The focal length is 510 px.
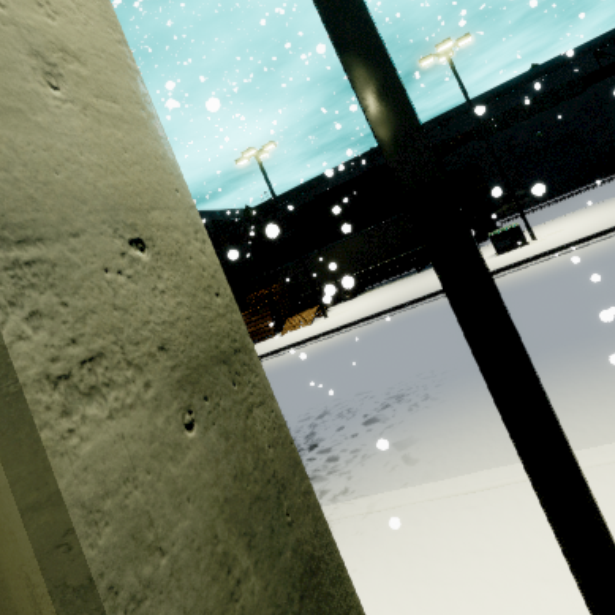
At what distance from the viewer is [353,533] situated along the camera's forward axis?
6168 millimetres

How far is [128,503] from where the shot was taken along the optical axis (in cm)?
106

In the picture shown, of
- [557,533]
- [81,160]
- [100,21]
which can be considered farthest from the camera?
[557,533]

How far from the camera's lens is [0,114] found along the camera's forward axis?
3.40 feet

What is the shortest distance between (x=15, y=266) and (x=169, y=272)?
1.69ft

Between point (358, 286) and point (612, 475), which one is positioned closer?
point (612, 475)

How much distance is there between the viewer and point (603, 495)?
513 centimetres

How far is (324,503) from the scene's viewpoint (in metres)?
7.78

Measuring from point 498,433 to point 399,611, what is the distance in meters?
3.68

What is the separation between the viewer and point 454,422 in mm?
8708

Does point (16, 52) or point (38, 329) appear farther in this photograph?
point (16, 52)

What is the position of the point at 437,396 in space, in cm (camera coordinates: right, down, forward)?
(241, 160, 1023)

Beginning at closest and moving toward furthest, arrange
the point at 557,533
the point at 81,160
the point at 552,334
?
1. the point at 81,160
2. the point at 557,533
3. the point at 552,334

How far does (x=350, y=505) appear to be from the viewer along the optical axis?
6738 millimetres

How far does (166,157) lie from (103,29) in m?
0.48

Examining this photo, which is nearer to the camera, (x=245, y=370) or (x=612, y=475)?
(x=245, y=370)

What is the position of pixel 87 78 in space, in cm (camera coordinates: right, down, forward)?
(-66, -68, 138)

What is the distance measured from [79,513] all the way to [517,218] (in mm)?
46435

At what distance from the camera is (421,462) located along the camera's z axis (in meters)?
7.84

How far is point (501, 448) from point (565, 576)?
116 inches

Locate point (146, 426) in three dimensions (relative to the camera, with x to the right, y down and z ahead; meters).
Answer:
(-0.37, 0.26, 1.17)

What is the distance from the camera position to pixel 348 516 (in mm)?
6553

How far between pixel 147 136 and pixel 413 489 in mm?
5864
